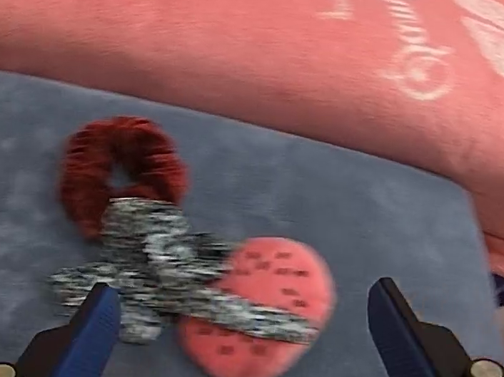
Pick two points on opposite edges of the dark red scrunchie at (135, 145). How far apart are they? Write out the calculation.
Physical span ≈ 6.9 cm
Edges: (59, 194), (174, 146)
Apparent span = √((174 − 59)² + (194 − 146)²) = 125 px
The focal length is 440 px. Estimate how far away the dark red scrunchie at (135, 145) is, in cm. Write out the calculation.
Distance = focal length × physical span / apparent span = 440 × 6.9 / 125 = 24.3 cm
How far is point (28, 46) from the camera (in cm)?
27.5
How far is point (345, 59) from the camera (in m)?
0.279
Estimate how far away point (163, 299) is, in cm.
18.5
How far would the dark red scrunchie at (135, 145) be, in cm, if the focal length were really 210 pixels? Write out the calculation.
Distance = focal length × physical span / apparent span = 210 × 6.9 / 125 = 11.6 cm
